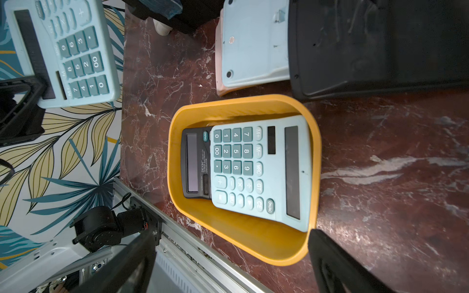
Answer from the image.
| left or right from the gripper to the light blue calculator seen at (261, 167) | right |
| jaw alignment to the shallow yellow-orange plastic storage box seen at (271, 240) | right: 1.8 inches, then down: 3.6 inches |
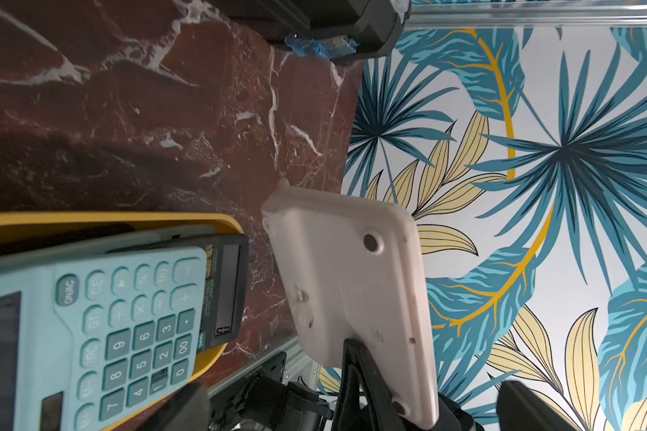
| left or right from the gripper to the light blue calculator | left |
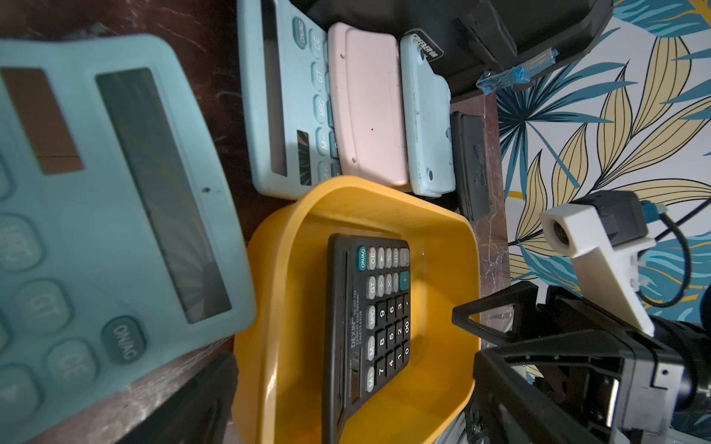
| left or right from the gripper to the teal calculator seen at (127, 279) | left |
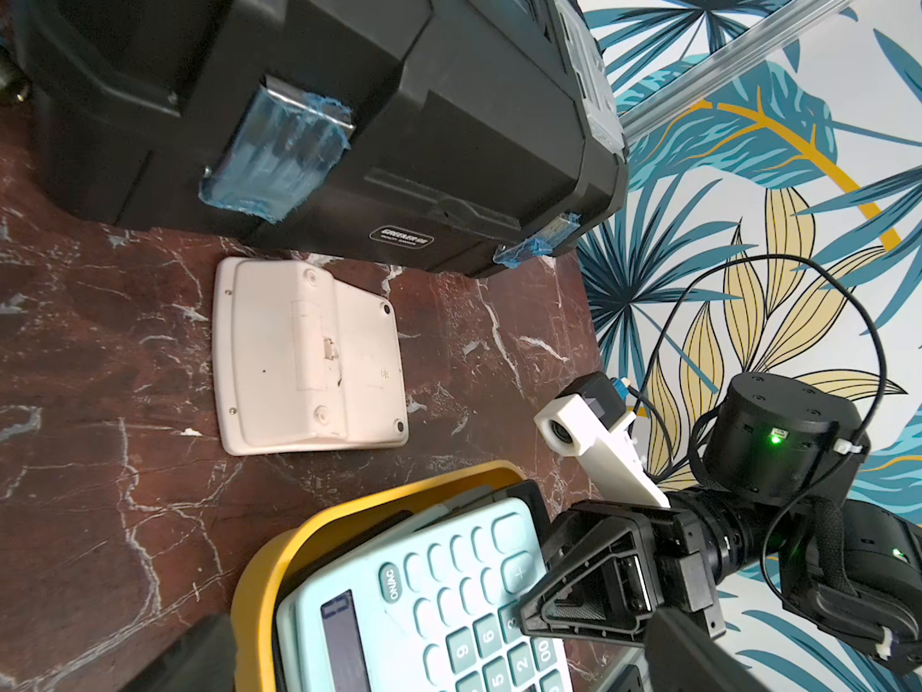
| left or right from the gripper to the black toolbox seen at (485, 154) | right |
